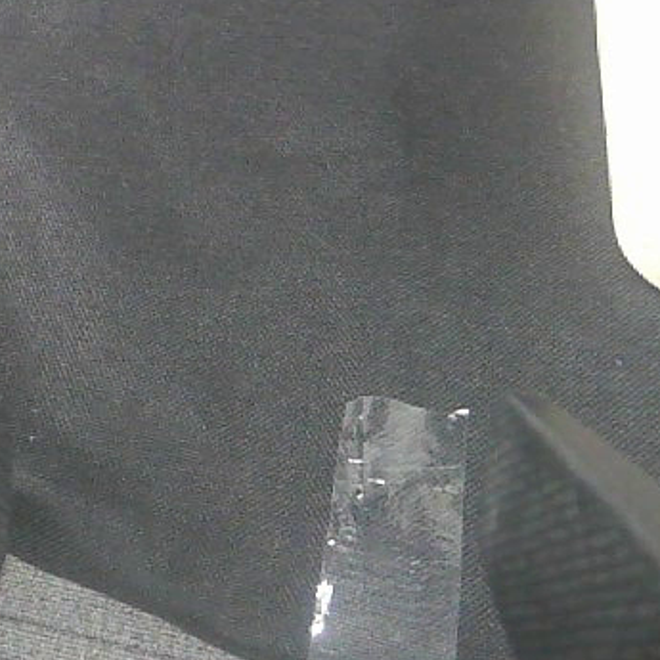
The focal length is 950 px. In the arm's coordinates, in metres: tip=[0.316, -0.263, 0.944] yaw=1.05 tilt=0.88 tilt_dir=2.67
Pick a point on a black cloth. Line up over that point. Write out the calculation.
Black cloth: pixel (247, 62)
Spot straight below the gripper: (261, 644)
Error right in the image ≈ -0.004 m
Error up in the image ≈ 0.243 m
Image right, in the arm's axes = (cos(yaw), sin(yaw)) = (cos(1.05), sin(1.05)) = (0.498, 0.867)
Image up, in the arm's axes = (-sin(yaw), cos(yaw)) = (-0.867, 0.498)
Move = error right × image right + error up × image up = -0.004 × (0.498, 0.867) + 0.243 × (-0.867, 0.498) = (-0.213, 0.118) m
New position = tip + move = (0.316, -0.263) + (-0.213, 0.118) = (0.103, -0.145) m
Length of the move = √((-0.213)² + 0.118²) = 0.244 m
Lined up before moving (within 0.02 m)? 0.244 ≥ 0.02, so no
